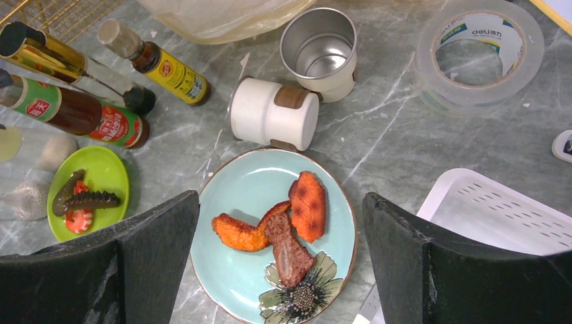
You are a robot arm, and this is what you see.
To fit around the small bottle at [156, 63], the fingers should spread 0.033 meters.
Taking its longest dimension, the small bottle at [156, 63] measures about 0.148 meters.
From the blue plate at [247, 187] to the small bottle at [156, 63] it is 0.172 meters.
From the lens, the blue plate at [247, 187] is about 0.359 meters away.
